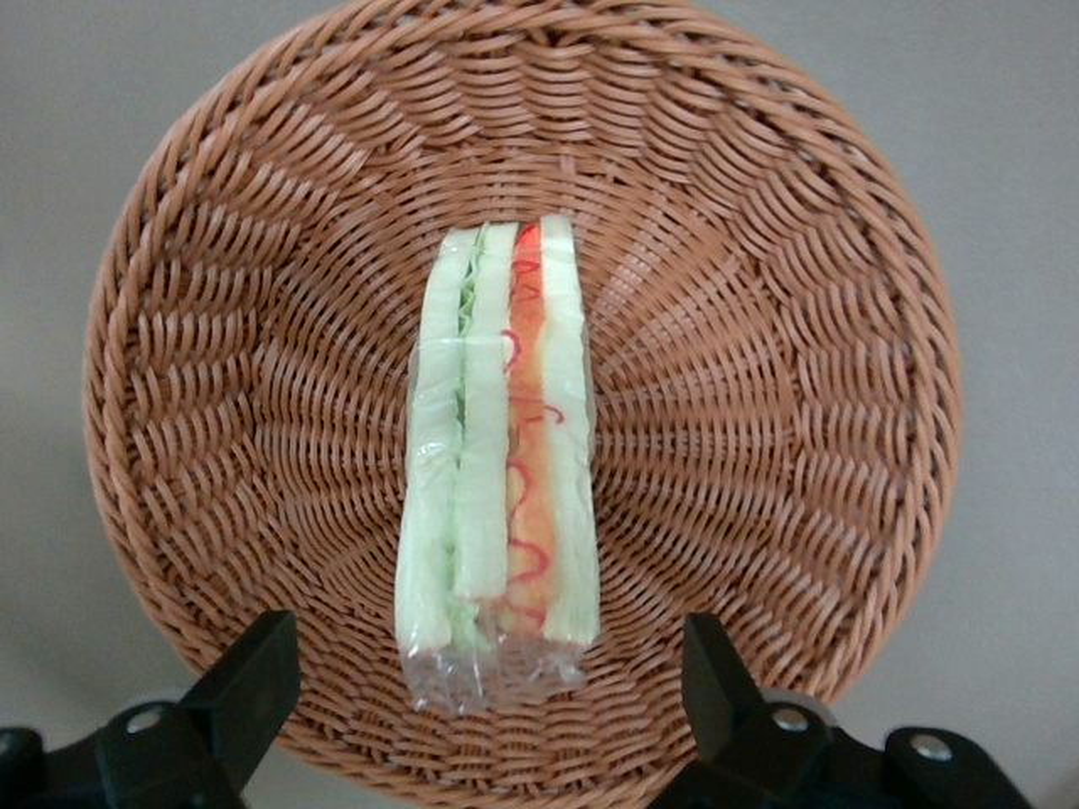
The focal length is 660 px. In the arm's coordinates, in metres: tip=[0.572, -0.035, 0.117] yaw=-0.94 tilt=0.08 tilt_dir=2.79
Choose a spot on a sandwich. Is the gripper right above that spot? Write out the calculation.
Sandwich: at (498, 489)
Spot straight below the gripper: (495, 622)
Gap right in the picture ≈ 0.001 m
Gap up in the picture ≈ 0.034 m
Picture right, in the arm's axes = (cos(yaw), sin(yaw)) = (cos(-0.94), sin(-0.94)) = (0.590, -0.808)
Picture up, in the arm's axes = (-sin(yaw), cos(yaw)) = (0.808, 0.590)
Move = gap right · picture right + gap up · picture up = 0.001 · (0.590, -0.808) + 0.034 · (0.808, 0.590) = (0.028, 0.019) m
Goal = tip + move = (0.572, -0.035) + (0.028, 0.019) = (0.600, -0.016) m
Length of the move = √(0.028² + 0.019²) = 0.034 m
Lined up (within 0.02 m)? 0.034 ≥ 0.02, so no
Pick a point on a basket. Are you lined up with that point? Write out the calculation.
Basket: at (774, 422)
Spot straight below the gripper: (495, 622)
Gap right in the picture ≈ 0.096 m
Gap up in the picture ≈ 0.028 m
Picture right, in the arm's axes = (cos(yaw), sin(yaw)) = (cos(-0.94), sin(-0.94)) = (0.590, -0.808)
Picture up, in the arm's axes = (-sin(yaw), cos(yaw)) = (0.808, 0.590)
Move = gap right · picture right + gap up · picture up = 0.096 · (0.590, -0.808) + 0.028 · (0.808, 0.590) = (0.079, -0.061) m
Goal = tip + move = (0.572, -0.035) + (0.079, -0.061) = (0.651, -0.096) m
Length of the move = √(0.079² + (-0.061)²) = 0.100 m
Lined up (within 0.02 m)? 0.100 ≥ 0.02, so no
